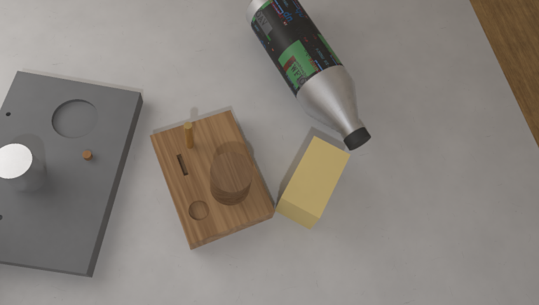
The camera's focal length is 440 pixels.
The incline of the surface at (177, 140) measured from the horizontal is 0°.
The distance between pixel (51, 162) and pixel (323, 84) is 0.312m.
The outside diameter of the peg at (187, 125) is 0.008m.
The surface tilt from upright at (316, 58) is 81°.
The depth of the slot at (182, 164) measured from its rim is 0.011m.
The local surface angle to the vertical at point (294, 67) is 36°.
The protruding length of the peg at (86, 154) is 0.007m.
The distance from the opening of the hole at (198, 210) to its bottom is 0.006m.
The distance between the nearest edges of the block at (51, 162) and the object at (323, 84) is 0.164m.
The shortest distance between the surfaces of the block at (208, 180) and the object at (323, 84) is 0.080m.
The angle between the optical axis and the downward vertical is 24°.
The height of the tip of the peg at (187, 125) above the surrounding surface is 0.050m.
